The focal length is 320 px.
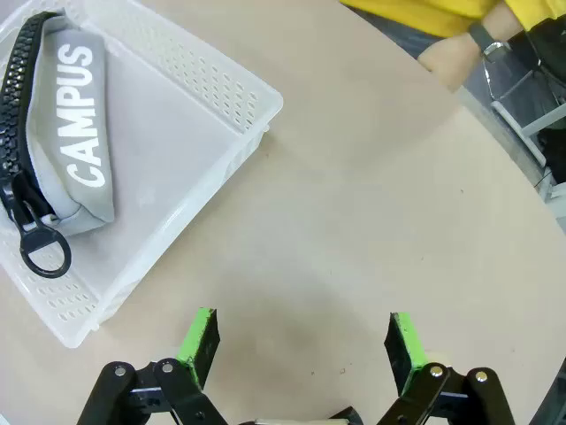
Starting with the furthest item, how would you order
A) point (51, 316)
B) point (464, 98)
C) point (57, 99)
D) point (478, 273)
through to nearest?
1. point (464, 98)
2. point (478, 273)
3. point (57, 99)
4. point (51, 316)

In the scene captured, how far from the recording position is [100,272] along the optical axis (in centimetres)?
23.5

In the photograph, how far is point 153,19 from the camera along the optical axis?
19.8cm

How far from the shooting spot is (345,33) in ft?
1.001

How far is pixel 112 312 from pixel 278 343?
0.135m

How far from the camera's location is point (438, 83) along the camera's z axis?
0.310 m

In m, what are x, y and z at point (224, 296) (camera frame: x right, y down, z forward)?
(-0.047, 0.060, 0.246)

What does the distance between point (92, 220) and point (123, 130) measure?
0.300 feet

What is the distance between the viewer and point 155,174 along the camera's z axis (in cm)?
25.3

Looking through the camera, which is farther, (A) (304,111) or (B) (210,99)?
(A) (304,111)

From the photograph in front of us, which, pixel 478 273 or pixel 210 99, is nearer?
pixel 210 99

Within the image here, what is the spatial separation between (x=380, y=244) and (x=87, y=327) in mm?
234

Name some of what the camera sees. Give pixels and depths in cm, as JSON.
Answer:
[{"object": "watch", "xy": [482, 37], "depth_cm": 30.3}]

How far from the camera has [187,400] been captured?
0.257 ft

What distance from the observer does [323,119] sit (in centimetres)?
28.2

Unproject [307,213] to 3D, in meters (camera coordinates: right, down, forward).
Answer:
(0.020, -0.005, 0.265)

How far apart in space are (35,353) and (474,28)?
613 mm

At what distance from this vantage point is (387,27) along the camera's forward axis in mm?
369
